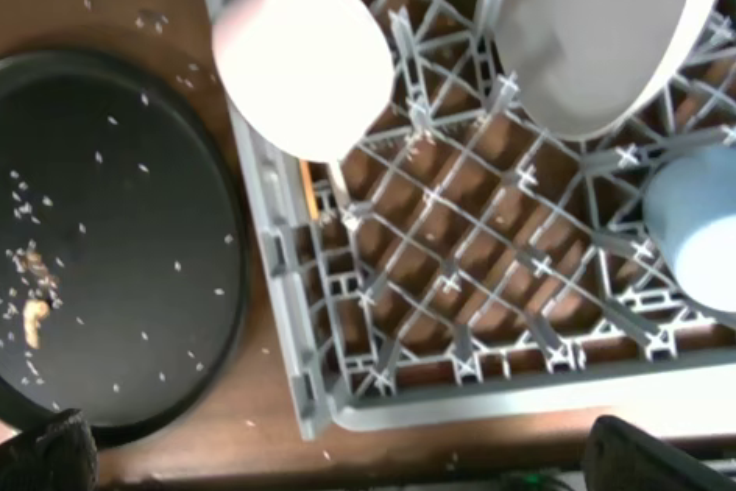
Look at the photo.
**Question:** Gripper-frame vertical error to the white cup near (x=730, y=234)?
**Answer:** 2.7 centimeters down

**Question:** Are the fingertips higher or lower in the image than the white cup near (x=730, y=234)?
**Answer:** lower

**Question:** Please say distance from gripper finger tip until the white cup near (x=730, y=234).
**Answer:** 26.6 centimeters

